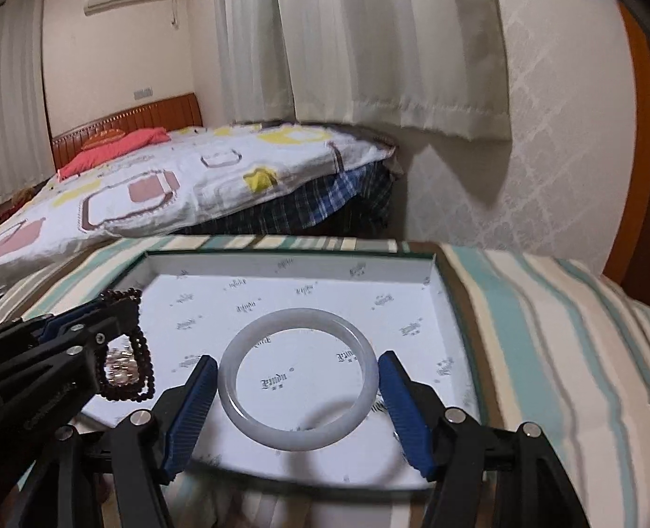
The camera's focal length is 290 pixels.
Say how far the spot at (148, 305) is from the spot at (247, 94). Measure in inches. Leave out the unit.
51.2
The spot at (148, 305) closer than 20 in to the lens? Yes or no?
Yes
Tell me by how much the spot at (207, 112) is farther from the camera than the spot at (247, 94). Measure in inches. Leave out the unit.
37.6
